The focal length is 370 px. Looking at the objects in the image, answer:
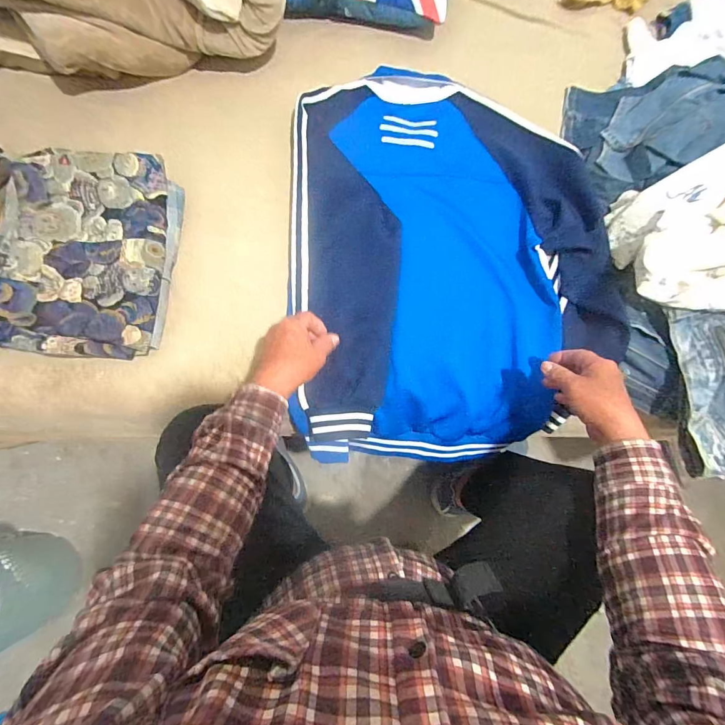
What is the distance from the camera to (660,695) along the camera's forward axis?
26.8 centimetres

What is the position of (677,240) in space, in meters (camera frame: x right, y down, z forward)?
(0.462, -0.177, 0.540)

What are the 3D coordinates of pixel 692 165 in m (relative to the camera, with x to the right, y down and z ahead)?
(0.508, -0.300, 0.569)

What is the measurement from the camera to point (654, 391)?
575 millimetres

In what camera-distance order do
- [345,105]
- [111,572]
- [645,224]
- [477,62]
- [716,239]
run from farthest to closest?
[477,62] > [345,105] > [645,224] > [716,239] > [111,572]

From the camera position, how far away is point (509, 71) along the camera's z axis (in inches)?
30.60

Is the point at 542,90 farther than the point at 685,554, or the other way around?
the point at 542,90

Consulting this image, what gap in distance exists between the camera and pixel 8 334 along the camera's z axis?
21.40 inches

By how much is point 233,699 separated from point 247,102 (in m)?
1.015

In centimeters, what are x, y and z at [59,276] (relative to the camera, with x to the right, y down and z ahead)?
(-45.9, -12.9, 57.9)

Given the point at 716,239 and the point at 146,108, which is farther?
the point at 146,108

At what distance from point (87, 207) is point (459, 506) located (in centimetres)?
86.6

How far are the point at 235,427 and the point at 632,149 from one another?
0.807 metres

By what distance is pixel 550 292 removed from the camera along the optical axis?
0.617 metres

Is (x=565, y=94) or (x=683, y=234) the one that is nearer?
(x=683, y=234)

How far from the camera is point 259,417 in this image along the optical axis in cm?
42.1

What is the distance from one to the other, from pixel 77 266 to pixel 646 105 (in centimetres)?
99.4

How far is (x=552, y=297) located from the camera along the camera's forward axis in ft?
2.015

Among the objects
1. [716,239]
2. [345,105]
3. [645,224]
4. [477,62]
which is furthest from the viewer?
[477,62]

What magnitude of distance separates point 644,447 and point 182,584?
0.466 metres

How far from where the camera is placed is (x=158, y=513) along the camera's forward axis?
35.2 centimetres

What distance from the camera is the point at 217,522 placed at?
36.1 centimetres

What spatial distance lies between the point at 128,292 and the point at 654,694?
29.26 inches
